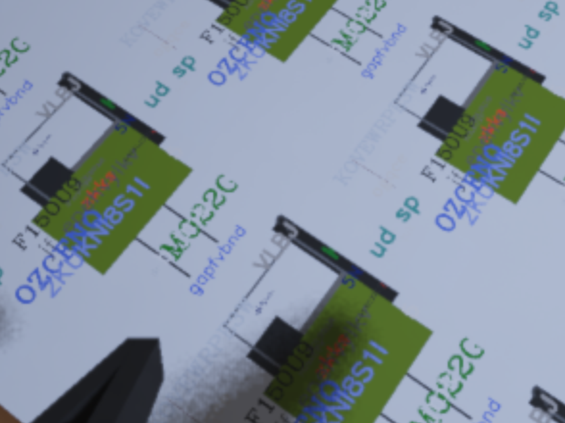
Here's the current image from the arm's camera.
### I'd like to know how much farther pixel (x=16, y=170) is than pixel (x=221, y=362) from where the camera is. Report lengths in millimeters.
The front-to-back separation from pixel (x=221, y=362) back to pixel (x=16, y=170) is 24 millimetres.

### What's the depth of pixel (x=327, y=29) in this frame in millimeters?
Measured from the camera, pixel (x=327, y=29) is 187 millimetres away.

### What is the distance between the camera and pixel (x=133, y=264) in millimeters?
The camera sees pixel (x=133, y=264) at a depth of 168 millimetres.

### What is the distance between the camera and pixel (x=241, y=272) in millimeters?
Pixel (x=241, y=272) is at a depth of 164 millimetres.

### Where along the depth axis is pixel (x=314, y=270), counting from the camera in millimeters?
Pixel (x=314, y=270) sits 162 millimetres from the camera.

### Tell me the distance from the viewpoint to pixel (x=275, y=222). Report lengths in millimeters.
Pixel (x=275, y=222) lies at roughly 168 millimetres from the camera.

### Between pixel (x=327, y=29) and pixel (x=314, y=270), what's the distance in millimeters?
Measured in 3D, the distance from pixel (x=327, y=29) to pixel (x=314, y=270) is 73 millimetres.

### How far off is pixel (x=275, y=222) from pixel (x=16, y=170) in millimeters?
Measured point to point, pixel (x=16, y=170) and pixel (x=275, y=222) are 72 millimetres apart.

